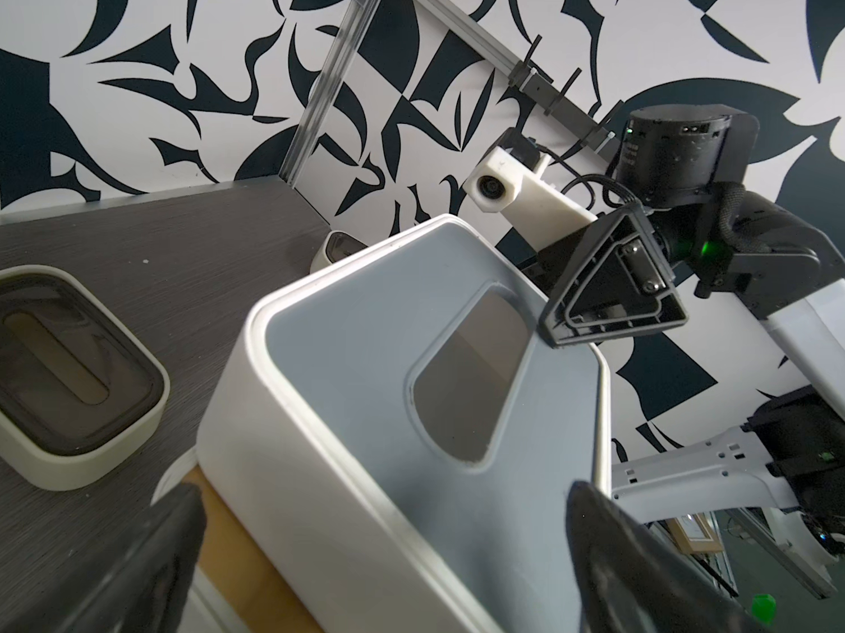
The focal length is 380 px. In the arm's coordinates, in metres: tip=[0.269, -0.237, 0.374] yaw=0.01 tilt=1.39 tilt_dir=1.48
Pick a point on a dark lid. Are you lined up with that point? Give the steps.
Dark lid: at (37, 346)
Spot straight below the gripper: (357, 522)
Error right in the picture ≈ -0.194 m
Error up in the picture ≈ 0.196 m
Picture right, in the arm's axes = (cos(yaw), sin(yaw)) = (cos(0.01), sin(0.01)) = (1.000, 0.010)
Picture up, in the arm's axes = (-sin(yaw), cos(yaw)) = (-0.010, 1.000)
Move = error right × picture right + error up × picture up = -0.194 × (1.000, 0.010) + 0.196 × (-0.010, 1.000) = (-0.196, 0.194) m
Goal = tip + move = (0.269, -0.237) + (-0.196, 0.194) = (0.073, -0.043) m
Length of the move = √((-0.196)² + 0.194²) = 0.276 m
Lined up (within 0.02 m)? 0.276 ≥ 0.02, so no
